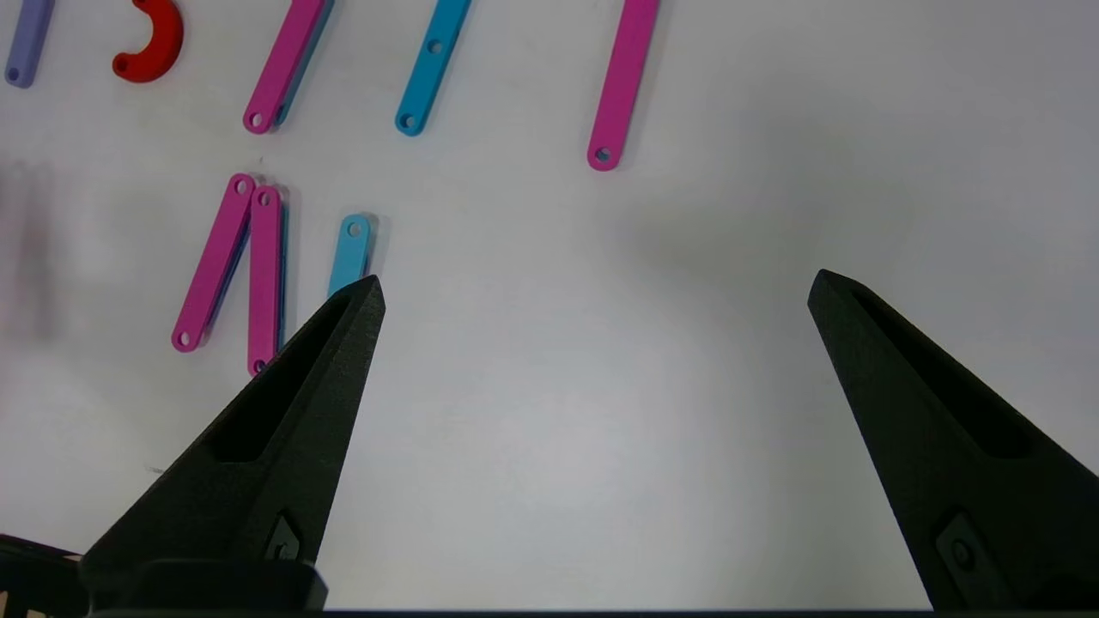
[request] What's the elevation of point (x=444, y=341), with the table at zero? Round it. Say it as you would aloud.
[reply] Zero centimetres
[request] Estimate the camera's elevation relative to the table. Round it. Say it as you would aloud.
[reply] Thirty-four centimetres
